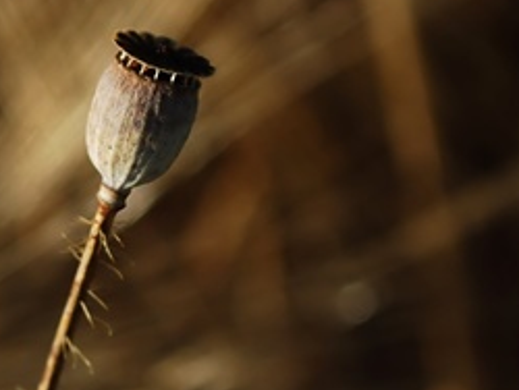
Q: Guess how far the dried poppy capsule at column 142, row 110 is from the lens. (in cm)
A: It's 24.0 centimeters away.
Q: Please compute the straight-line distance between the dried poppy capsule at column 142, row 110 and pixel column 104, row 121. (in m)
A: It's about 0.005 meters.
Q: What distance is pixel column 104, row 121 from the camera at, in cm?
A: Roughly 24.4 centimeters from the viewpoint.
